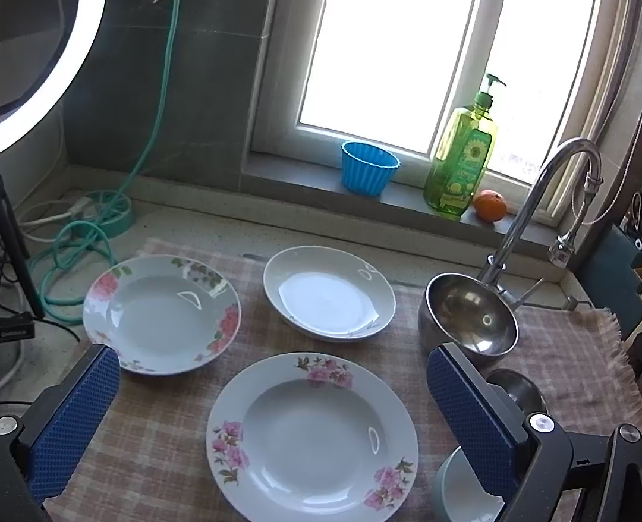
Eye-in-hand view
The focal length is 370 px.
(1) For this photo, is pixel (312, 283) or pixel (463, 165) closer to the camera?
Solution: Looking at pixel (312, 283) and pixel (463, 165), the camera sits closer to pixel (312, 283).
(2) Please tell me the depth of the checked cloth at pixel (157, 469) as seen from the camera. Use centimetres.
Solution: Along the camera's viewing axis, the checked cloth at pixel (157, 469) is 26.6 cm out.
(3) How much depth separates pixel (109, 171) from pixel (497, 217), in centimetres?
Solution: Depth-wise, pixel (497, 217) exceeds pixel (109, 171) by 11.9 cm.
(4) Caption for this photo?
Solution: Plates and bowls by a window
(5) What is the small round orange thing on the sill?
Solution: An orange fruit, perhaps a mandarin
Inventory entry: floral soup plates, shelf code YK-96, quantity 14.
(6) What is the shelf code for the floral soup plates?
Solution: The shelf code for the floral soup plates is YK-96.
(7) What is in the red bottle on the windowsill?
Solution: The bottle on the windowsill is green, not red, and it holds a green liquid.
